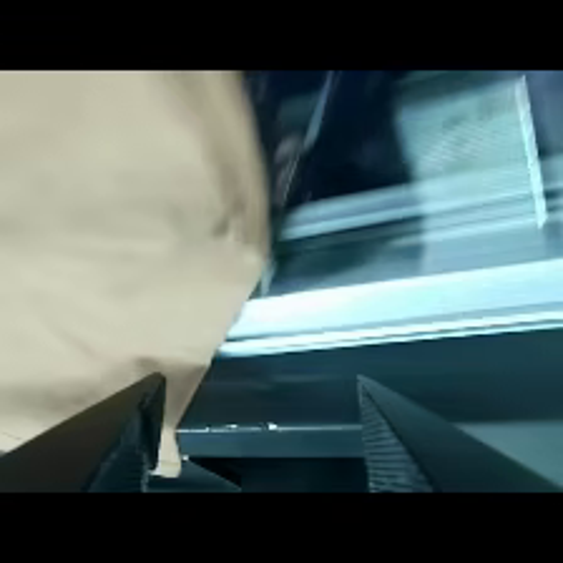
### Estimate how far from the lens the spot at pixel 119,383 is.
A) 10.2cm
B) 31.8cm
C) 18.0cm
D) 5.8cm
B

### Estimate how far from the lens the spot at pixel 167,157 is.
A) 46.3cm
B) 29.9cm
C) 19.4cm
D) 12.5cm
C

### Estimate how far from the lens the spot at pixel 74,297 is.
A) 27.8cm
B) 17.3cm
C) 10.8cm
A

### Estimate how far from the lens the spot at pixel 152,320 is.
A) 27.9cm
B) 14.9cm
A

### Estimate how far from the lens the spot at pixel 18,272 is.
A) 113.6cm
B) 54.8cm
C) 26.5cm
C

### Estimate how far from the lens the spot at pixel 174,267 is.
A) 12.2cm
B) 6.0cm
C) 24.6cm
C

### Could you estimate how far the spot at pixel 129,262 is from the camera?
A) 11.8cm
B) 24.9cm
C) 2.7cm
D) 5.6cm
B

